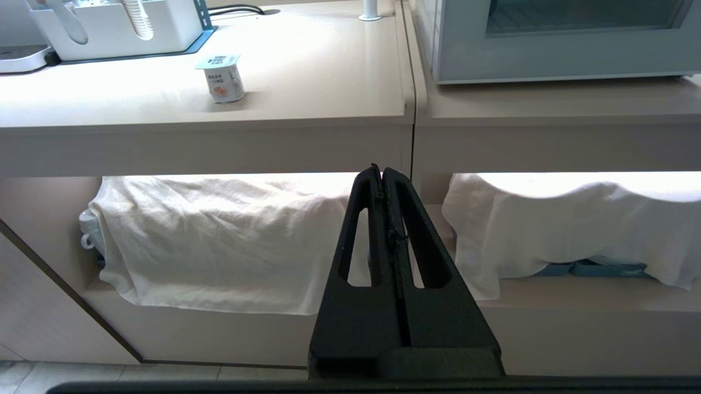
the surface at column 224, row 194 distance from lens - 0.874 m.
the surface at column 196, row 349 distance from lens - 1.061 m.
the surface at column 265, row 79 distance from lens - 0.620 m.
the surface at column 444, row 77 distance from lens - 0.528 m.
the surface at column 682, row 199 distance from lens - 0.684 m.
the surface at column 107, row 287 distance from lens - 0.919 m.
